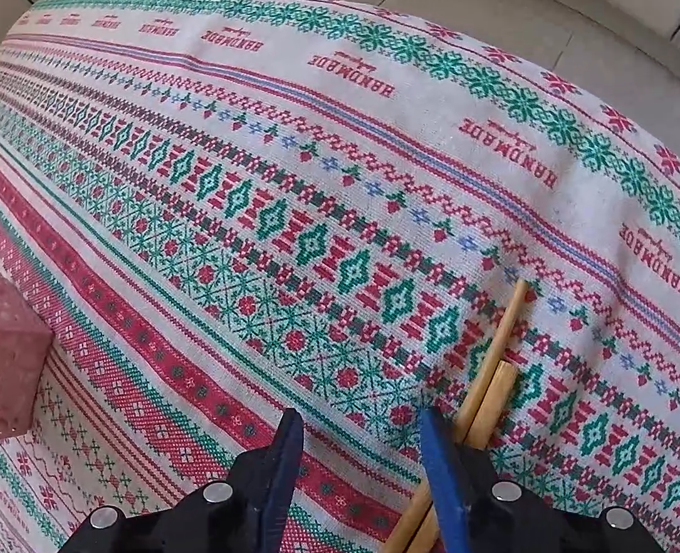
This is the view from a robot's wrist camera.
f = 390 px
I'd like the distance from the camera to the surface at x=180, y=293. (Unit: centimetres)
Around 14.4 centimetres.

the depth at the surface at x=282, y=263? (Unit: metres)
Around 0.136 metres.

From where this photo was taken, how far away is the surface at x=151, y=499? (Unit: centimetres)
Around 13.1 centimetres.

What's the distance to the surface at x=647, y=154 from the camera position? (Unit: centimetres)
Around 11.8 centimetres.

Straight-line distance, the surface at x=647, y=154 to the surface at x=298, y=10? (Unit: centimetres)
Around 17.3 centimetres.

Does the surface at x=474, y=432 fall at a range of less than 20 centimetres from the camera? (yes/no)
Yes.

